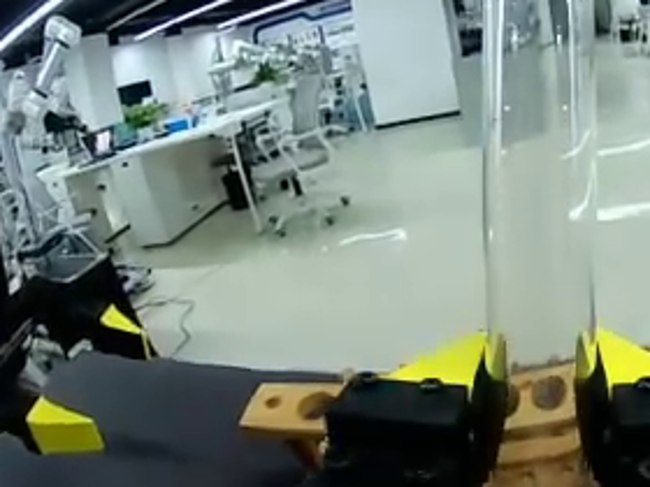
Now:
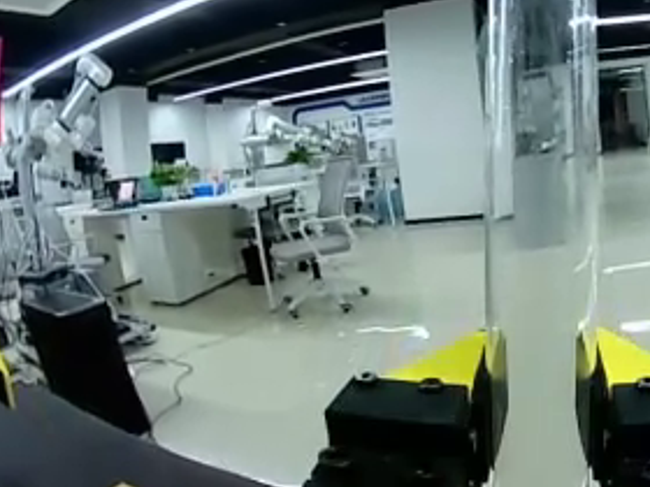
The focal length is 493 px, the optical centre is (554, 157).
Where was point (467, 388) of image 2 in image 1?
on the gripper
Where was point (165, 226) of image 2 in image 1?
[146, 168]
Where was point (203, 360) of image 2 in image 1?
[201, 293]
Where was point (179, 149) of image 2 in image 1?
[146, 88]
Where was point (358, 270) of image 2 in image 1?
[337, 180]
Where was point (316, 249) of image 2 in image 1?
[296, 166]
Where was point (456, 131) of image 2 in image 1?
[419, 31]
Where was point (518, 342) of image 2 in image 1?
moved
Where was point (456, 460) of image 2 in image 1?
on the gripper
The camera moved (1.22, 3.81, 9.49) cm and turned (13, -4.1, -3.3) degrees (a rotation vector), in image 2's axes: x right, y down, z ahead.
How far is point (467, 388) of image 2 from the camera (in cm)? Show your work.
Same point in image 1: it moves with the camera, so can't triangulate
Depth by eye ≈ 8.3 cm
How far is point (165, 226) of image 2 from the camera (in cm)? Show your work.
Same point in image 1: (146, 168)
Lens distortion: too large to triangulate
Depth by eye ≈ 261.8 cm
